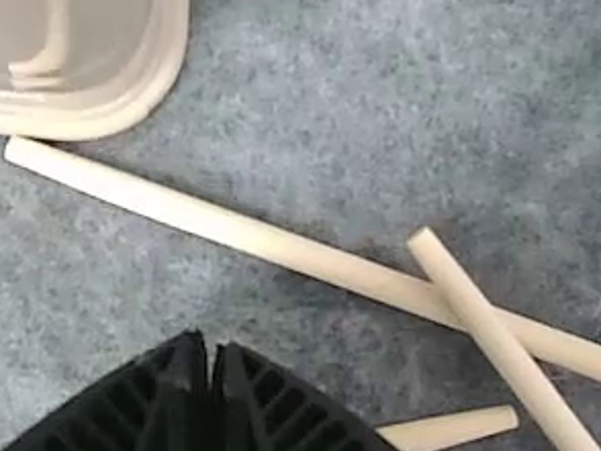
The surface at [450, 103] and the surface at [330, 276] are 0.035 m apart.
In camera coordinates, the surface at [332, 258] has a depth of 0.148 m.
The z-distance from the camera to the surface at [516, 360] is 0.151 m.
The distance between the camera and the surface at [450, 103] comes out to 0.154 m.
Looking through the camera, the surface at [344, 19] is about 0.153 m away.
The distance of the surface at [475, 407] from the surface at [332, 258] is about 0.033 m.
Going straight from the surface at [332, 141] to the surface at [516, 360] covers 0.046 m.
